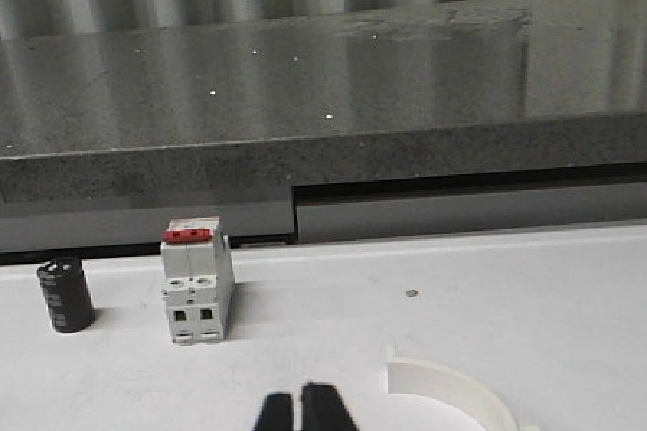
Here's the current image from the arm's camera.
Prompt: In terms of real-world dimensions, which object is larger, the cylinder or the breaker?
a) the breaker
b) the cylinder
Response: a)

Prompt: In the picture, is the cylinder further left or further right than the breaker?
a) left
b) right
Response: a)

